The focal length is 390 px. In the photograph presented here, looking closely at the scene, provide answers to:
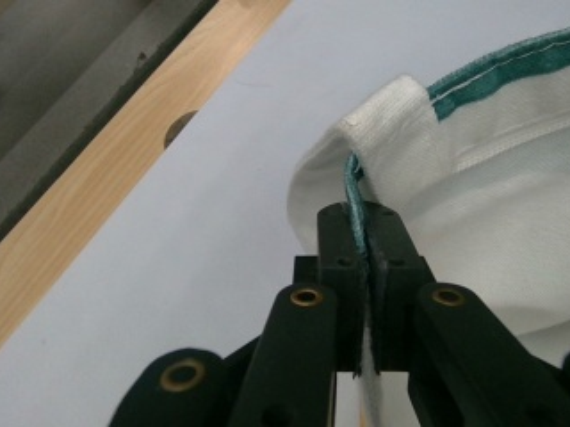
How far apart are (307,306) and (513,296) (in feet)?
0.408

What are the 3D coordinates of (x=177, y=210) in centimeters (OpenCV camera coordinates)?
(-7.1, -0.2, 26.5)

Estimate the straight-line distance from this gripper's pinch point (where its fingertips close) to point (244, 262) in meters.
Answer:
0.132

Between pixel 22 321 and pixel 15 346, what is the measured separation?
0.033 metres

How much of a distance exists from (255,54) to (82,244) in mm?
196

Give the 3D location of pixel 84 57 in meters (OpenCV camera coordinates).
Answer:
(-0.698, -0.546, 1.405)

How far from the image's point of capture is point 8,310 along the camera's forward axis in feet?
0.971

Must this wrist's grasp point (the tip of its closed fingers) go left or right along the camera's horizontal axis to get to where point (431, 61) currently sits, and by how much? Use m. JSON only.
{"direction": "right", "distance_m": 0.081}

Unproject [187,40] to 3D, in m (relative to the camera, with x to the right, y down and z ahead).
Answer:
(-0.089, -0.161, 0.366)

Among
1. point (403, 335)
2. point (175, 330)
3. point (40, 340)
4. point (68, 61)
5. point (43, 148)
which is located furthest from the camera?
point (68, 61)

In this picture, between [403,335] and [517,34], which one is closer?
[403,335]

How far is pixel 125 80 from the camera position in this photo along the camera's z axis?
129.9 cm

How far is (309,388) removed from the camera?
0.053m

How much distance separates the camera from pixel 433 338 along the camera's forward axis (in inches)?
2.45

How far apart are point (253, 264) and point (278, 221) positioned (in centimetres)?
3.0

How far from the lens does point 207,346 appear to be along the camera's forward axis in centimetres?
22.1

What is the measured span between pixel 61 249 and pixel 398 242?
293 millimetres

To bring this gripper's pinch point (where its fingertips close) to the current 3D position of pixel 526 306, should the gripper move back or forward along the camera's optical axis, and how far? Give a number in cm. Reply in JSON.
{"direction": "forward", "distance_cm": 4.1}

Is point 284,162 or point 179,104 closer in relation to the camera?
point 284,162

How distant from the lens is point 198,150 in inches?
11.07

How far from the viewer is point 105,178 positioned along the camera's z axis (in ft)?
1.059

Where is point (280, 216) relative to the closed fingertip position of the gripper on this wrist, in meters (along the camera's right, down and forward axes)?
(-0.021, -0.006, 0.128)

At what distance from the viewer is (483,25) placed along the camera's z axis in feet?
0.836

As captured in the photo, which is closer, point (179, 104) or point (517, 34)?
point (517, 34)

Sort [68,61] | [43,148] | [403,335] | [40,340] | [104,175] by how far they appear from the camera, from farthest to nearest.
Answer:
[68,61]
[43,148]
[104,175]
[40,340]
[403,335]

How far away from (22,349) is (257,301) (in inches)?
6.21

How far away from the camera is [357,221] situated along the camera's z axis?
0.321ft
